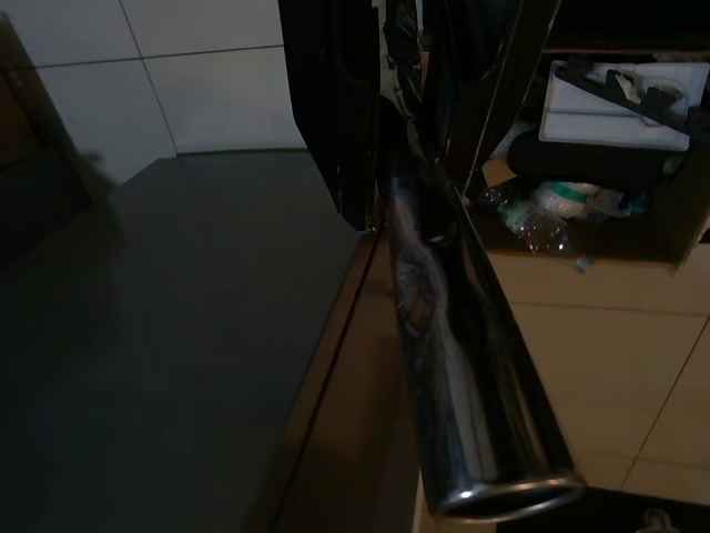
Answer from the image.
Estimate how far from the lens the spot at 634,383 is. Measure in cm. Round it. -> Maybe 93 cm.
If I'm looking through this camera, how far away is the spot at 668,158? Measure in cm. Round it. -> Roughly 57 cm.
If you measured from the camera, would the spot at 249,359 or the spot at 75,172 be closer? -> Closer: the spot at 249,359
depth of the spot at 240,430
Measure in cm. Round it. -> About 33 cm.
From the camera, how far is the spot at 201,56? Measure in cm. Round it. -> Estimated at 75 cm.
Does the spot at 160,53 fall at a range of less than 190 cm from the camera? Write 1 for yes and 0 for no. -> 1
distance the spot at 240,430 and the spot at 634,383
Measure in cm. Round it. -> That's roughly 92 cm.
